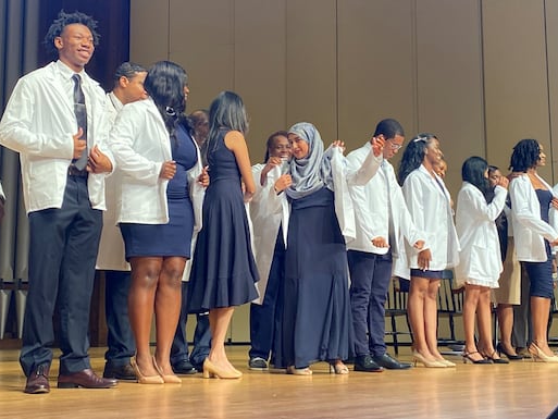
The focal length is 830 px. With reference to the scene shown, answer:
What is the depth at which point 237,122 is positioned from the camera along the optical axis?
3958mm

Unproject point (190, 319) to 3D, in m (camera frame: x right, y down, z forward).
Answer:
(-0.84, 1.04, 7.87)

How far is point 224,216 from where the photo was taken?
3817mm

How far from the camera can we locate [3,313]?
7485 mm

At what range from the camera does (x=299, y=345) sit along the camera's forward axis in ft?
13.5

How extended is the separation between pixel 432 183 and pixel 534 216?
0.90 m

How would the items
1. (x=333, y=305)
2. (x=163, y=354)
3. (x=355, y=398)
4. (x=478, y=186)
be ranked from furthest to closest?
1. (x=478, y=186)
2. (x=333, y=305)
3. (x=163, y=354)
4. (x=355, y=398)

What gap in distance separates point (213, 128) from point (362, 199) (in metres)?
1.06

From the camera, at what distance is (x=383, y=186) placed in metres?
4.72

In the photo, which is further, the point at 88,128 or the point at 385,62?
the point at 385,62

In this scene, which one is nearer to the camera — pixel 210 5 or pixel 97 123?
pixel 97 123

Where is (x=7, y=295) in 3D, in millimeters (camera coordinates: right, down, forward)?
(-2489, 786, 7567)

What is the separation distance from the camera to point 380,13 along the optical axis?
8.55 metres

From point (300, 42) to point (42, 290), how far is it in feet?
19.7

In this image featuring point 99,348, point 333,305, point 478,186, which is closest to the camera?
point 333,305

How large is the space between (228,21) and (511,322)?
433 cm

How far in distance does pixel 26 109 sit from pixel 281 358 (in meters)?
1.84

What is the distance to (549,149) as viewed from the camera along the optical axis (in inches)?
306

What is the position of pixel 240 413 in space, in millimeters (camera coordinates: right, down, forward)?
(-112, 601, 2447)

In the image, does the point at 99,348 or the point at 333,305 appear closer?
the point at 333,305

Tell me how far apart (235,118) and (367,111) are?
4.71m

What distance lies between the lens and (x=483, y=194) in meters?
5.65

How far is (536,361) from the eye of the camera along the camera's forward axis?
17.9 feet
